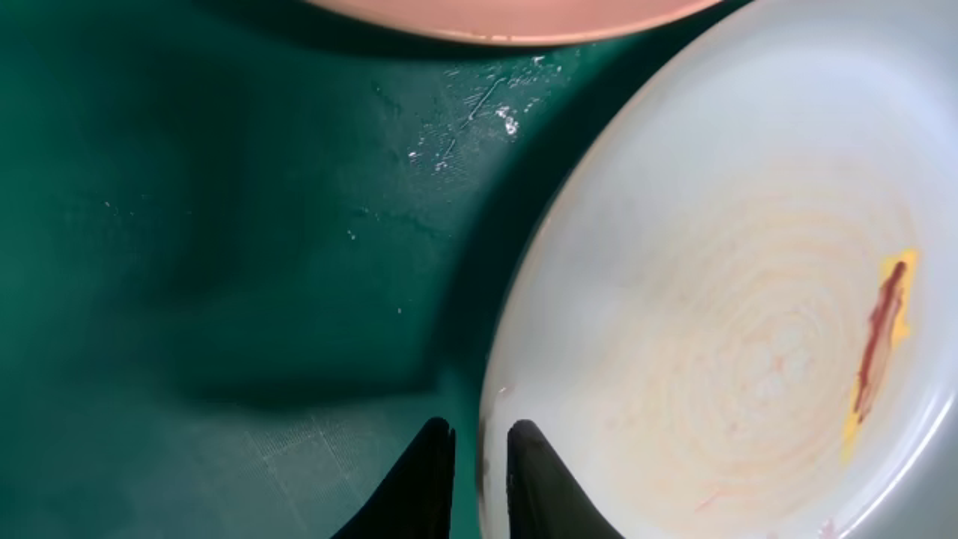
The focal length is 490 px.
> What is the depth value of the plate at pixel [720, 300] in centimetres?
Maybe 12.2 cm.
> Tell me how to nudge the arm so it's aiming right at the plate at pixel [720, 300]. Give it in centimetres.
I'd say 6.1 cm right and 1.2 cm up.
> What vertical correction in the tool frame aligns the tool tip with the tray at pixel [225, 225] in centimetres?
4.1 cm up relative to the gripper axis.
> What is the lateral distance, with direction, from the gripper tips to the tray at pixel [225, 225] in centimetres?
Maybe 4.6 cm left.
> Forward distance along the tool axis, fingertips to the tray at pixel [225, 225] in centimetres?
1.2 cm from the fingertips.
